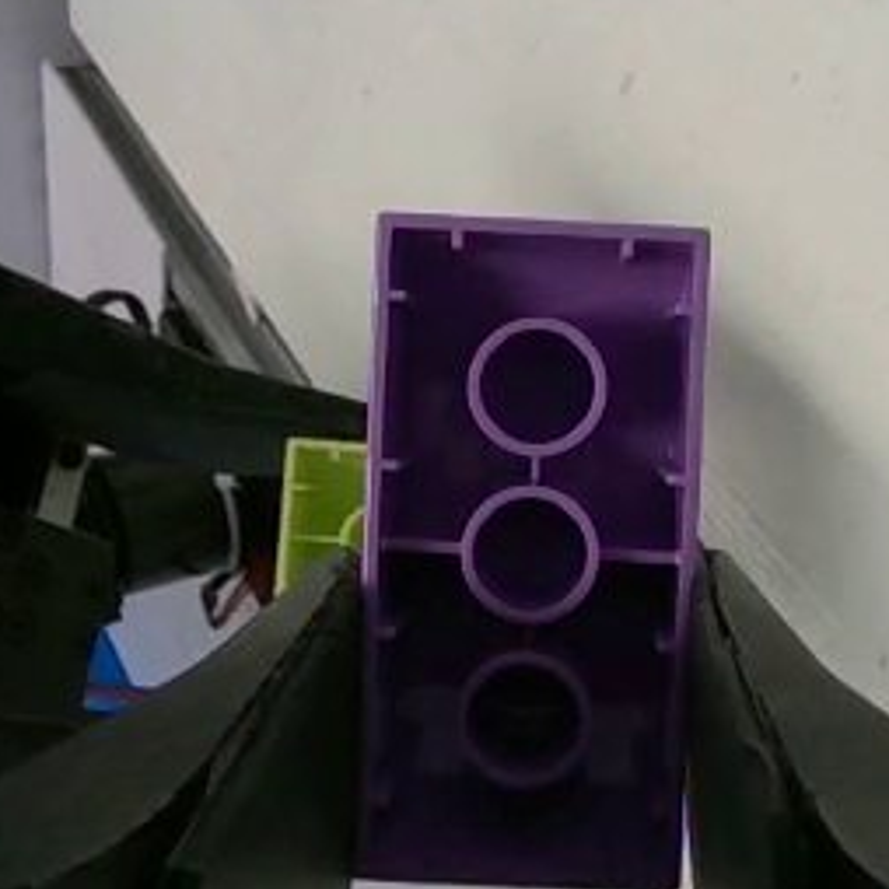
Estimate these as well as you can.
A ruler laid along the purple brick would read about 65mm.
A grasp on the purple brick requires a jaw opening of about 32mm.
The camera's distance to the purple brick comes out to 133mm.
